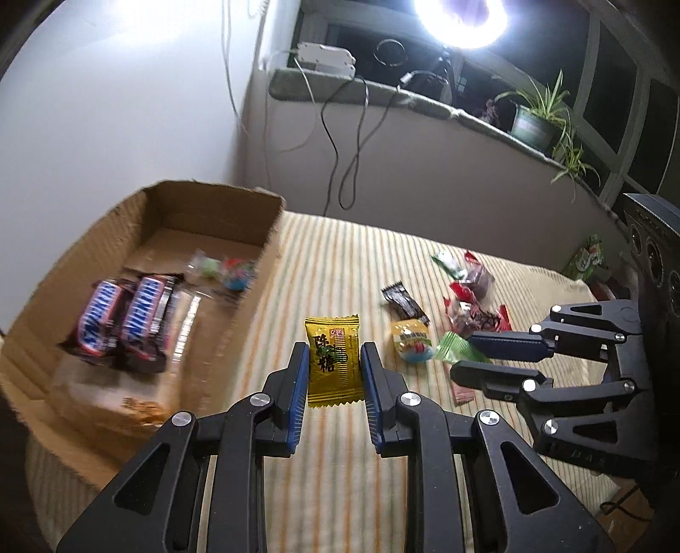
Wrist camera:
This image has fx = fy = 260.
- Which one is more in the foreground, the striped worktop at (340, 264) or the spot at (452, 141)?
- The striped worktop at (340, 264)
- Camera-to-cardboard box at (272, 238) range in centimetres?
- 19.0 cm
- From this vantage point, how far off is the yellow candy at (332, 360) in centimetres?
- 11.8 cm
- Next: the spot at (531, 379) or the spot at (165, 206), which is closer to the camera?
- The spot at (531, 379)
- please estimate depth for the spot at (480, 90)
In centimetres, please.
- 90.1 cm
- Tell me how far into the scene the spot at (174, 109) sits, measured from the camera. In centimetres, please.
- 24.5 cm
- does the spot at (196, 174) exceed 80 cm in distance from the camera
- No
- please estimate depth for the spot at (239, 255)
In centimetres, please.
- 25.2 cm
